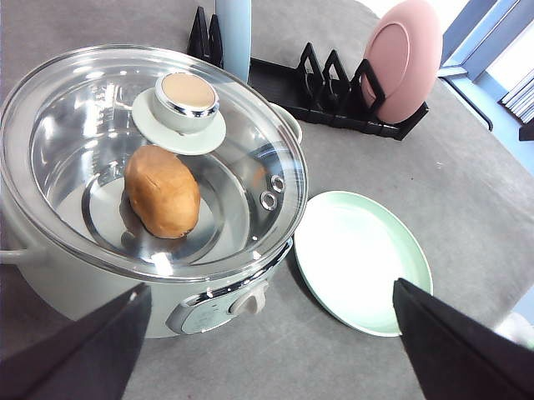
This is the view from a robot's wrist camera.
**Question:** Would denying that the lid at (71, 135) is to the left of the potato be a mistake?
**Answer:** yes

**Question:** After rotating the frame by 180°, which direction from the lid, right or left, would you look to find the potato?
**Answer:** left

